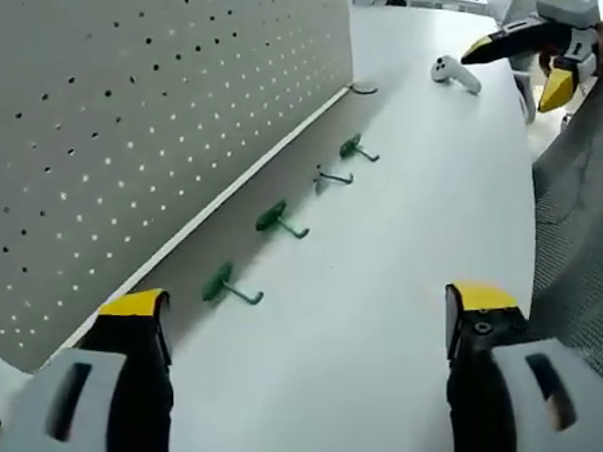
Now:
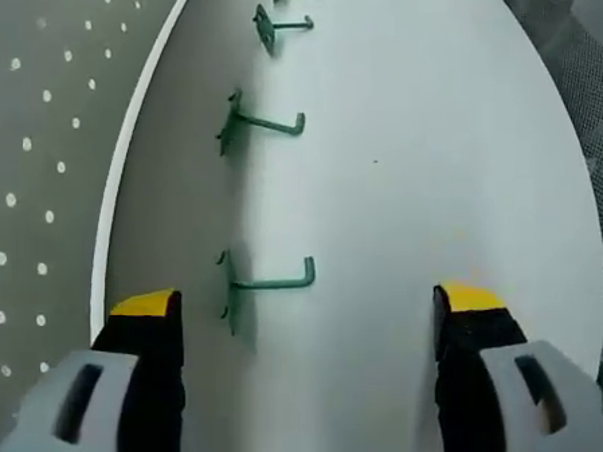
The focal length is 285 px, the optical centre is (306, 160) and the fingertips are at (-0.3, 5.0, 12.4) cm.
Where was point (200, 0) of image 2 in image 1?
[292, 148]
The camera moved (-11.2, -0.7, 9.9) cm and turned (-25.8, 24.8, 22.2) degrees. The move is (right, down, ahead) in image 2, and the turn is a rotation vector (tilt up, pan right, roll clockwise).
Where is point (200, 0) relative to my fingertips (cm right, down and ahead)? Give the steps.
Match in image 1: (292, 148)
Lens distortion: too large to triangulate
Depth by eye ~ 22.9 cm
Right of the camera ~ -10.1 cm
Down from the camera ~ -15.4 cm
Offset = (right, down, depth) - fingertips = (-10.1, -15.4, 22.9) - (-0.3, 5.0, 12.4) = (-9.8, -20.4, 10.5) cm
Would the fingertips close on that exact spot? no
